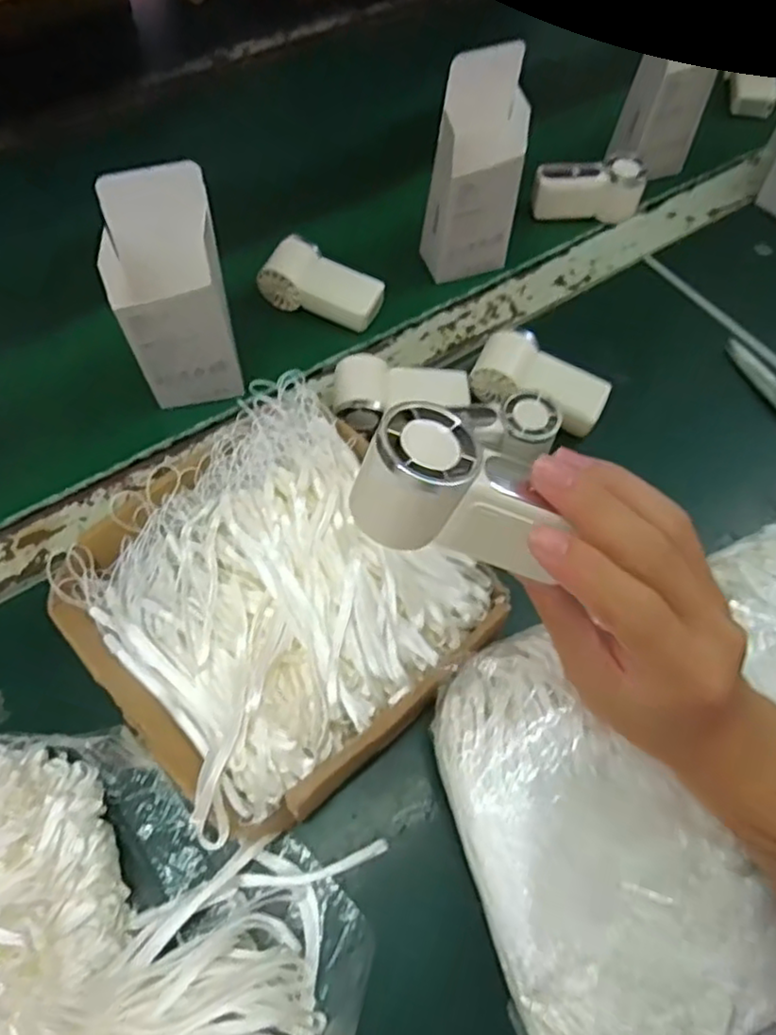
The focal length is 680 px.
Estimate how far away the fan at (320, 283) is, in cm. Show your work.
Edge pixels: (266, 260), (374, 319)
Real size: about 9.7 cm
Size in the image = sqrt((374 - 266)^2 + (319 - 260)^2) = 123 px
Distance = focal length * real size / size in the image = 680 * 9.7 / 123 = 53.6 cm
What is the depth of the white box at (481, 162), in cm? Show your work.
Edge pixels: (499, 44), (459, 279)
Real size: about 17.8 cm
Size in the image = sqrt((499 - 459)^2 + (279 - 44)^2) = 238 px
Distance = focal length * real size / size in the image = 680 * 17.8 / 238 = 50.9 cm
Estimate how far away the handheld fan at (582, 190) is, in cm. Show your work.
Edge pixels: (532, 189), (645, 189)
Real size: about 9.8 cm
Size in the image = 645 - 532 = 113 px
Distance = focal length * real size / size in the image = 680 * 9.8 / 113 = 59.0 cm
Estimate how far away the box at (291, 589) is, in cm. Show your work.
Edge pixels: (198, 833), (490, 571)
Real size: about 22.5 cm
Size in the image = sqrt((490 - 198)^2 + (833 - 571)^2) = 392 px
Distance = focal length * real size / size in the image = 680 * 22.5 / 392 = 39.0 cm
